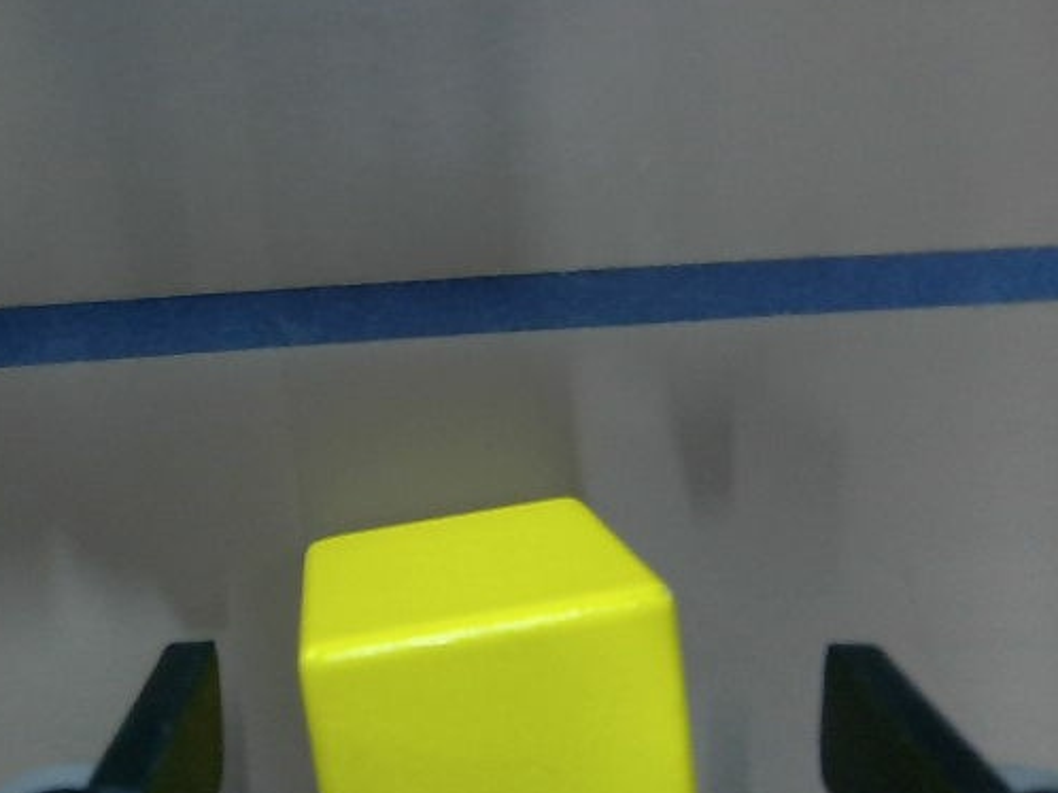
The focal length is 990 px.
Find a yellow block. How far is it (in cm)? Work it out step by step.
Position in the image: (485, 677)
Endpoints: (304, 709), (683, 673)
Apparent span = √((683 − 304)² + (709 − 673)²) = 381 px
Actual span ≈ 5.1 cm
Distance = focal length × actual span ÷ apparent span = 990 × 5.1 ÷ 381 = 13.3 cm
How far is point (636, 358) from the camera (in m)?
0.177
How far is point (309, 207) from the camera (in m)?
0.169
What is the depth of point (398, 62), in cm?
16.8
